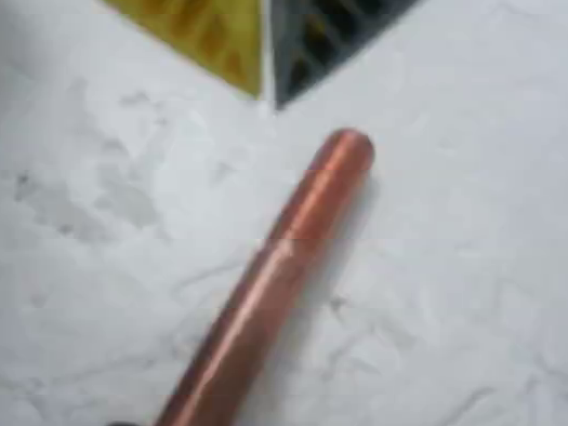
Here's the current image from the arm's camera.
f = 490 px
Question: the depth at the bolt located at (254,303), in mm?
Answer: 157 millimeters

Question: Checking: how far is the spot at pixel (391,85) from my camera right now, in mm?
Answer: 165 millimeters

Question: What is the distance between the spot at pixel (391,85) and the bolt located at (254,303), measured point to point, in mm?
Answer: 84 millimeters

